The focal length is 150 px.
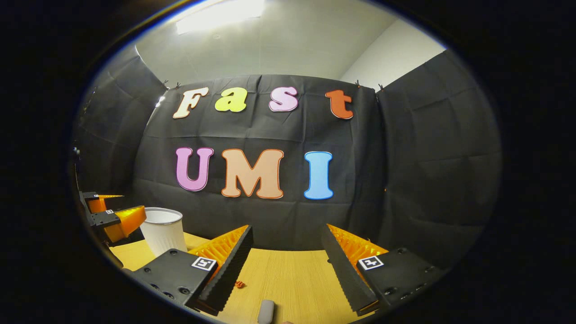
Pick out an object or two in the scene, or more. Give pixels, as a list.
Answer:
- orange scrap (240, 284)
- bin (163, 229)
- broom (266, 311)

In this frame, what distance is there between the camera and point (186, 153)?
0.76 m

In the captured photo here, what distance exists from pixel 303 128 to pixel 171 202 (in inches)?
37.77

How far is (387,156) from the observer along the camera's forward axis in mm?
813

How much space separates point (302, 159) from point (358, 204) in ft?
1.39

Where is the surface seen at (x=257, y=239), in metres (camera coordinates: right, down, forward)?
(-0.141, 0.373, 0.696)

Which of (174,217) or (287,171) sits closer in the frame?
(174,217)

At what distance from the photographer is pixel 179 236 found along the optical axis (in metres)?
0.38

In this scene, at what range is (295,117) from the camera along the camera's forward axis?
0.80 metres

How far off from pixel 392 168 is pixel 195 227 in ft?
4.20

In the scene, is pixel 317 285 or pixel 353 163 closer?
pixel 317 285

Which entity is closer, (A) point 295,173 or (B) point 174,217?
(B) point 174,217

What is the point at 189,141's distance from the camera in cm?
78.4

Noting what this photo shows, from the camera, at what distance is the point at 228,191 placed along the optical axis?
28.50 inches

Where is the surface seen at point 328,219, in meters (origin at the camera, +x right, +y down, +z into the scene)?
(0.225, 0.253, 0.708)

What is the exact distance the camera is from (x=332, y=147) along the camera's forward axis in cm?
78.1

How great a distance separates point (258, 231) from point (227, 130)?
0.66m

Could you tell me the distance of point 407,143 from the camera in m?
0.66
